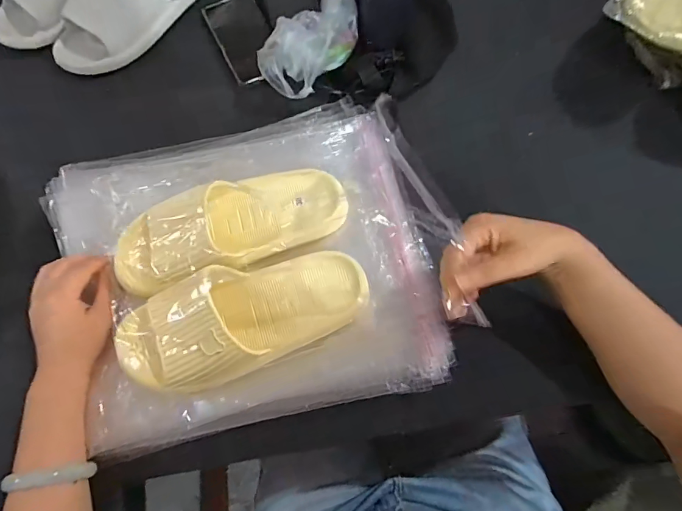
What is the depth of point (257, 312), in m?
0.354
